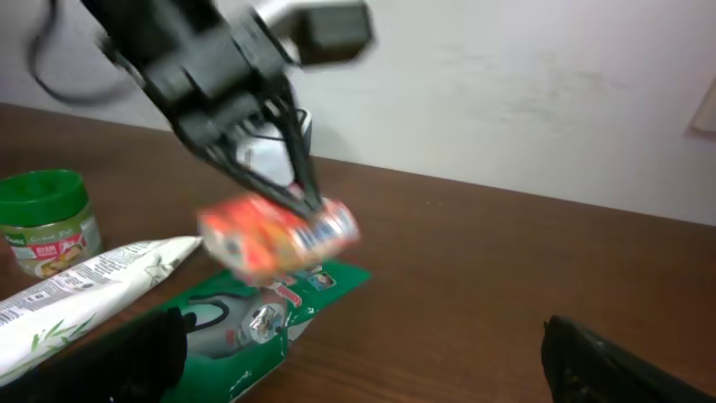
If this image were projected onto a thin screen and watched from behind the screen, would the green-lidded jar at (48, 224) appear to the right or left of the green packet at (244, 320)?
right

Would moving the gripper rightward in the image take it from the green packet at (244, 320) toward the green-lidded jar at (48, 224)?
no

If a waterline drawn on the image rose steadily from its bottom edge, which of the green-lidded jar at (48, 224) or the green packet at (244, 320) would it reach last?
the green-lidded jar

